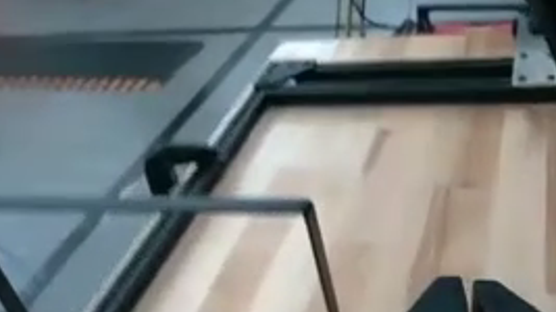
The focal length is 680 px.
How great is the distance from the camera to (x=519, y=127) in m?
0.648

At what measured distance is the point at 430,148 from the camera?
652 millimetres

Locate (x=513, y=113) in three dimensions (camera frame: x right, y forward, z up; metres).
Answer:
(0.244, 0.673, 0.045)

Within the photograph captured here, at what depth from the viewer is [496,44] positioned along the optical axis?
795 mm

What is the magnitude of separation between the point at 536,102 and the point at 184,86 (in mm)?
2437

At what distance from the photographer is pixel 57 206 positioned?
0.361 metres

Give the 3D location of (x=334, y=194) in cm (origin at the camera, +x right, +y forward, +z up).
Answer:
(5.3, 62.4, -3.6)

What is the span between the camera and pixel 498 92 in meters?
0.692

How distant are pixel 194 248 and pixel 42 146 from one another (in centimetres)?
234.0

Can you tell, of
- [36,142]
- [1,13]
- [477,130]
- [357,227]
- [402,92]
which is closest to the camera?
[357,227]

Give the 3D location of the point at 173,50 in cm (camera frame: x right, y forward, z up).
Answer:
(-47.3, 338.5, 49.6)

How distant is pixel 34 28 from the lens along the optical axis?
4031 mm

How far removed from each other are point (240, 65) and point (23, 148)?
0.930 metres

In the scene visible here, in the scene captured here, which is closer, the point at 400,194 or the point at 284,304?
the point at 284,304

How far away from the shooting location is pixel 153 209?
0.341 m

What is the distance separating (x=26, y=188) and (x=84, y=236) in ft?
1.428

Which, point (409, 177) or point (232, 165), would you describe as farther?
point (232, 165)

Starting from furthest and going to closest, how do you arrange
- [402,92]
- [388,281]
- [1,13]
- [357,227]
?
1. [1,13]
2. [402,92]
3. [357,227]
4. [388,281]

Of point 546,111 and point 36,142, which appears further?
point 36,142

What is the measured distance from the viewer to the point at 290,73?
2.693ft

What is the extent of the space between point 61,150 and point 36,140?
173mm

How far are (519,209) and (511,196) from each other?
2.1 centimetres

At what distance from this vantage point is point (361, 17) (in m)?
1.352
